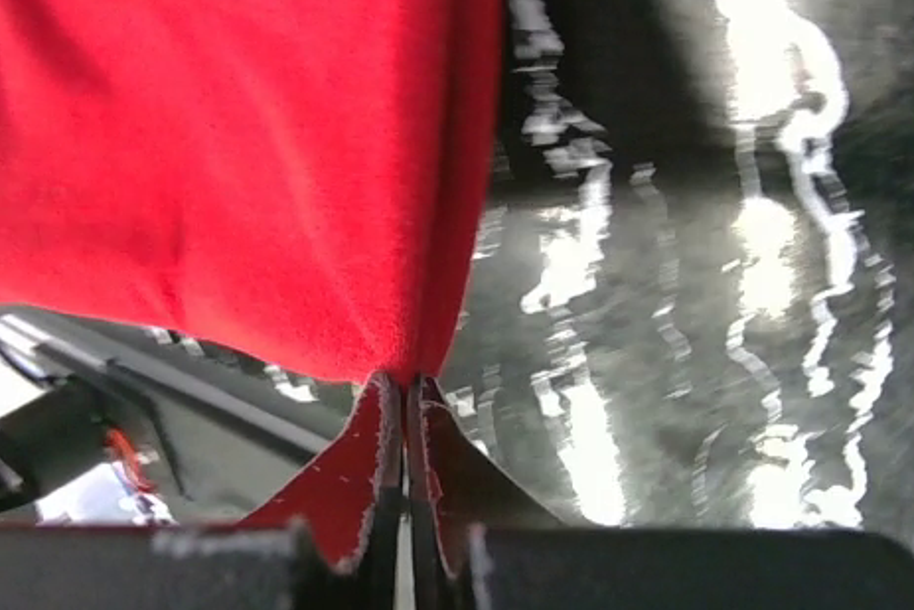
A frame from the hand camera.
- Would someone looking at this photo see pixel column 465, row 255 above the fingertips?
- yes
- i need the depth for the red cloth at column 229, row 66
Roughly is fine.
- 221 millimetres
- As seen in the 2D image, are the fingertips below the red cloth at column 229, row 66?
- yes
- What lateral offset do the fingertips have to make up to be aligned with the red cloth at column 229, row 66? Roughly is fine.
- left by 51 millimetres
